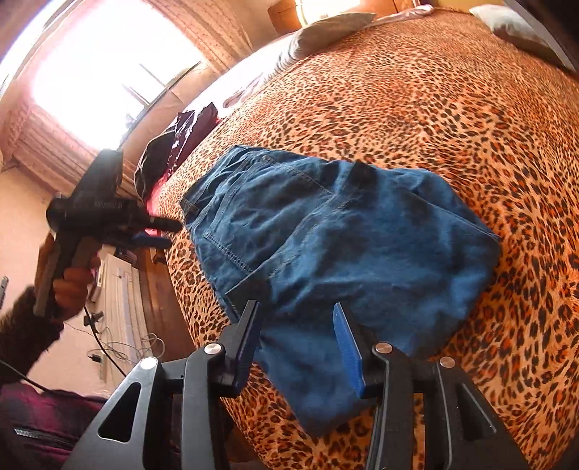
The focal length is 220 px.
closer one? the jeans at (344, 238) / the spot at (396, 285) spot at (396, 285)
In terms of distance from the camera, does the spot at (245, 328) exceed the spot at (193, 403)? yep
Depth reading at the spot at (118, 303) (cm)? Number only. 137
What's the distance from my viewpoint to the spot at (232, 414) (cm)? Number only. 21
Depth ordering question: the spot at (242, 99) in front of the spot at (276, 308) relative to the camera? nope
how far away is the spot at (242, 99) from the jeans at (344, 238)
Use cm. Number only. 119
